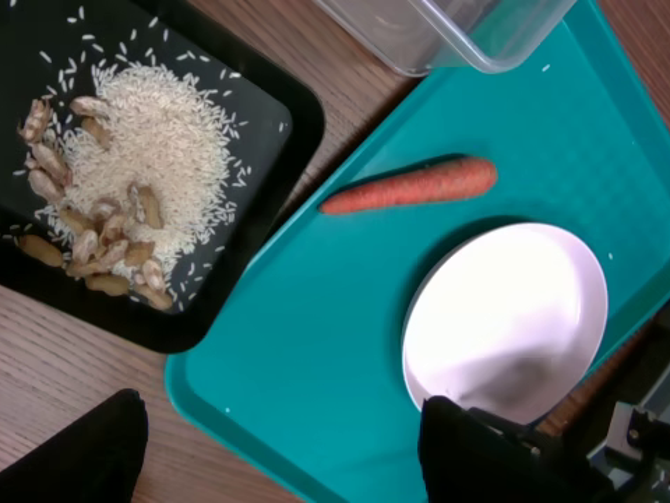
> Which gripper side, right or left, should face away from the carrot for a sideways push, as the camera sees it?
left
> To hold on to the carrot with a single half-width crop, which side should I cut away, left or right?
left
